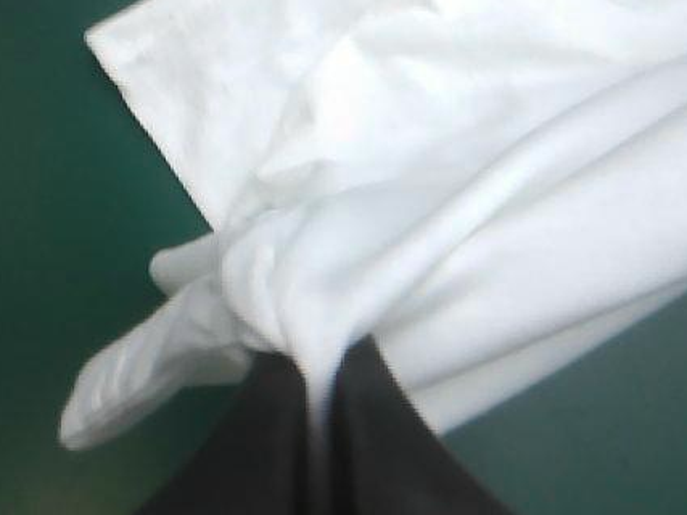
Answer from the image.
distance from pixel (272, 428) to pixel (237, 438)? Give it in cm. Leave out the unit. 0.4
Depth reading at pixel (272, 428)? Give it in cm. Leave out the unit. 9.0
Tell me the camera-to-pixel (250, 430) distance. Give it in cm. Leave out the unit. 9.0
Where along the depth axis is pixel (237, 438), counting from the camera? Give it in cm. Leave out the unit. 8.9
